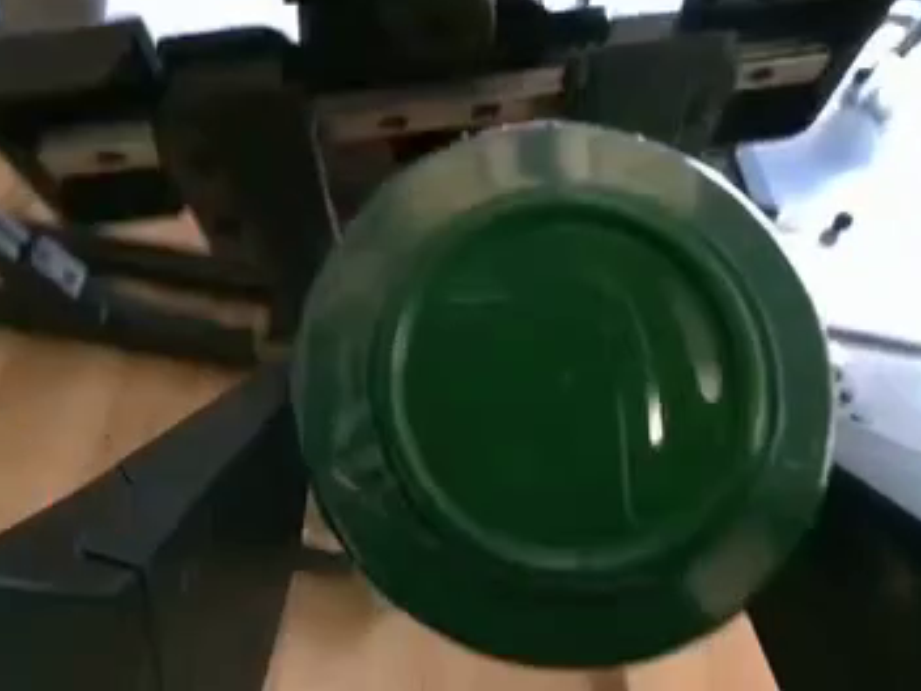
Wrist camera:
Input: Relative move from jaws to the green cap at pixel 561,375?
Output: 0.1 cm to the right, 2.2 cm up and 3.5 cm back, gripper frame.
